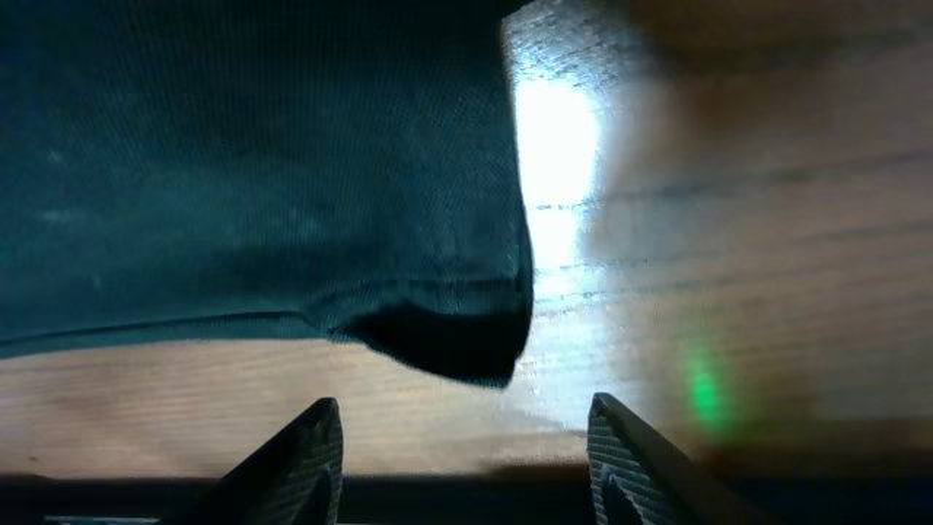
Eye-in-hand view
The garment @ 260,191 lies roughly 65mm from the fingertips.
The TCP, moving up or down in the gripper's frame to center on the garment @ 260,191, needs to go 43mm up.
